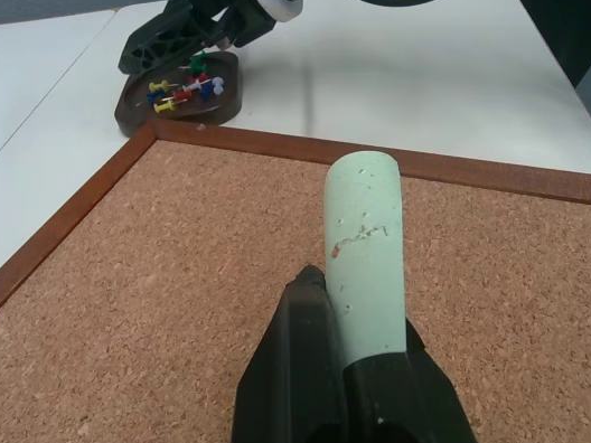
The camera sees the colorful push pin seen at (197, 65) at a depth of 13.0 inches.
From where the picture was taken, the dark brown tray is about 12.2 inches away.
